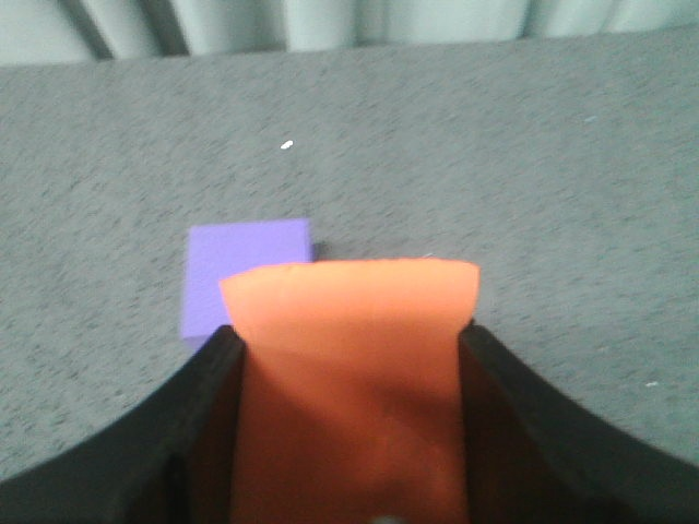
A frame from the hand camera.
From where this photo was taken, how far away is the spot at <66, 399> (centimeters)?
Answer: About 28.7 centimeters.
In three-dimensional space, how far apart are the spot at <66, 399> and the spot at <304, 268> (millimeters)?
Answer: About 239 millimeters.
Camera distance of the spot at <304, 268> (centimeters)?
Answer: About 11.1 centimeters.
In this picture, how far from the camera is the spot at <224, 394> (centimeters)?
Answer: About 9.5 centimeters.
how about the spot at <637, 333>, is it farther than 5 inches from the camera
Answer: Yes.
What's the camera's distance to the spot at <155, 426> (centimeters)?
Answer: About 7.7 centimeters.
